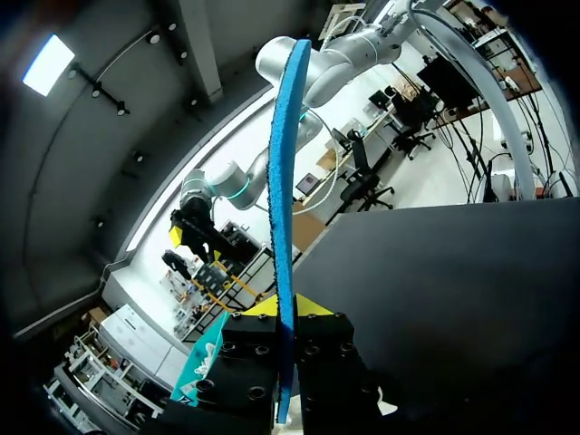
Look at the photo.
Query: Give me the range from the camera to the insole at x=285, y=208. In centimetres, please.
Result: The insole at x=285, y=208 sits about 7.0 cm away.
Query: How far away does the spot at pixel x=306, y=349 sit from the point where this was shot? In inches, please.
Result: I'd say 2.6 in.
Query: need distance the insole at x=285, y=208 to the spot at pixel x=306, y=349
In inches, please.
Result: 2.3 in or so.
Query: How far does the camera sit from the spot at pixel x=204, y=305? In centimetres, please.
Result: 270.0 cm or so.
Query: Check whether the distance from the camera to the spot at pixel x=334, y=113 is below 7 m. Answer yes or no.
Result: Yes.
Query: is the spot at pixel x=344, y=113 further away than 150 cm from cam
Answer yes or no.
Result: Yes.
